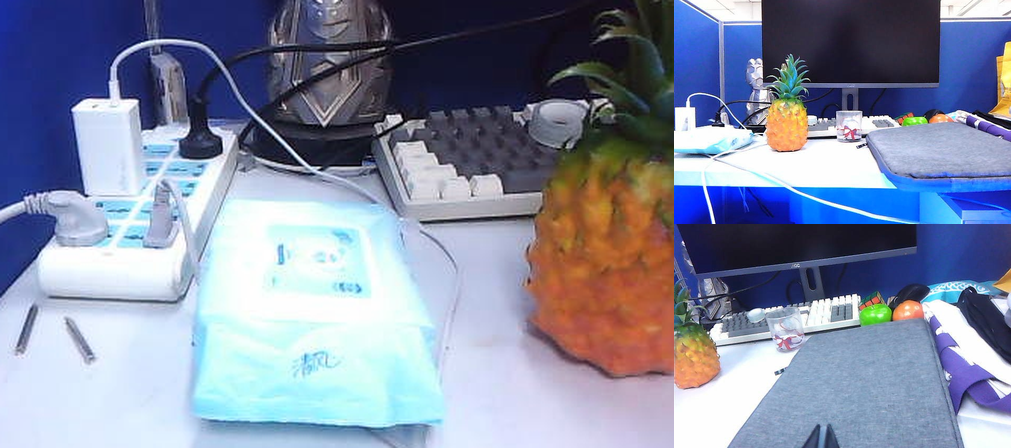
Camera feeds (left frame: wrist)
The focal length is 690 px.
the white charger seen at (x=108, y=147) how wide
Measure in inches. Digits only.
1.9
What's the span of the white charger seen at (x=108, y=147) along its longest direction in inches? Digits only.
2.9
